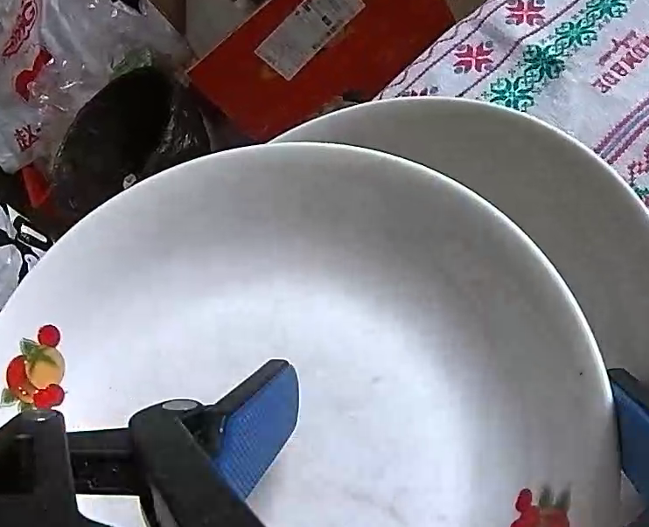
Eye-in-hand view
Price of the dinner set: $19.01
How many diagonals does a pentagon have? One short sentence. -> A pentagon has five diagonals.
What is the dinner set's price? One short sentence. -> The dinner set's price is $19.01.
depth check: the top plate at (312, 325) vs the surface at (104, 173), which is farther -> The surface at (104, 173), it's more distant.
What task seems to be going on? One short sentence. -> A gripper seems to be picking up or placing a white plate.
Identify the one closer to the camera: the surface at (305, 525) or the surface at (622, 148). -> That would be the surface at (305, 525).
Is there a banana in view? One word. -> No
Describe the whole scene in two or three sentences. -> Two white plates overlap in the middle of the view, and the nearer one has colorful fruit designs near its rim. Black gripper jaws with blue pads are at the bottom and right edge. Behind the plates are a red-orange box with a white label, clear plastic packaging, a dark round container and a white cloth with red and green patterns.
